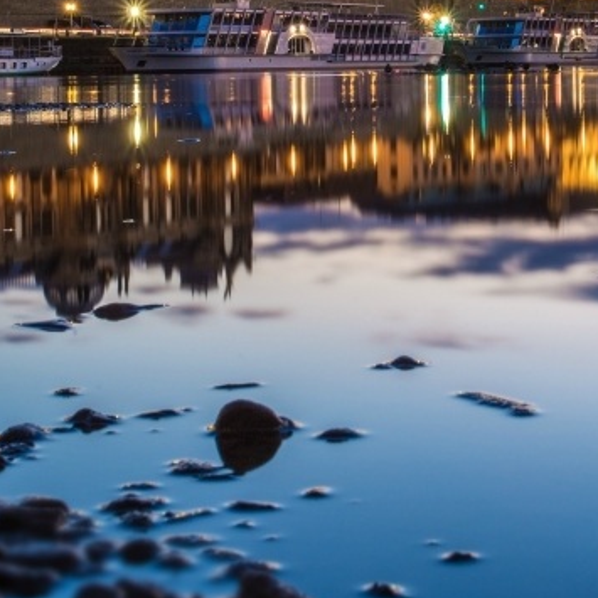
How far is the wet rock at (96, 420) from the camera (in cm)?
861.7
